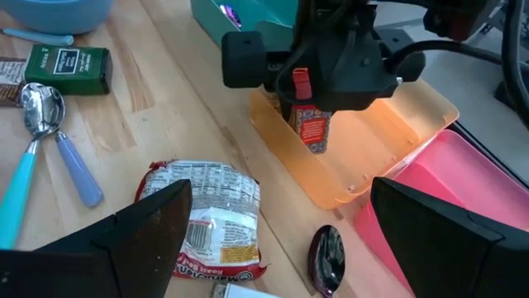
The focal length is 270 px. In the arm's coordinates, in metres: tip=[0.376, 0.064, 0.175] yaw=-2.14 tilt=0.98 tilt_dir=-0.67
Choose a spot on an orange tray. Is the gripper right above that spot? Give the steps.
Orange tray: pixel (388, 136)
Where the gripper would land: (247, 271)
Gap right in the image: about 0.216 m
Gap up in the image: about 0.207 m
Image right, in the arm's axes = (cos(yaw), sin(yaw)) = (cos(-2.14), sin(-2.14)) = (-0.539, -0.842)
Image up, in the arm's axes = (-sin(yaw), cos(yaw)) = (0.842, -0.539)
Move = gap right * image right + gap up * image up = 0.216 * (-0.539, -0.842) + 0.207 * (0.842, -0.539) = (0.058, -0.293) m
New position = tip + move = (0.376, 0.064) + (0.058, -0.293) = (0.434, -0.229) m
Length of the move = sqrt(0.058^2 + (-0.293)^2) = 0.299 m
Lined up (within 0.02 m)? 0.299 >= 0.02, so no
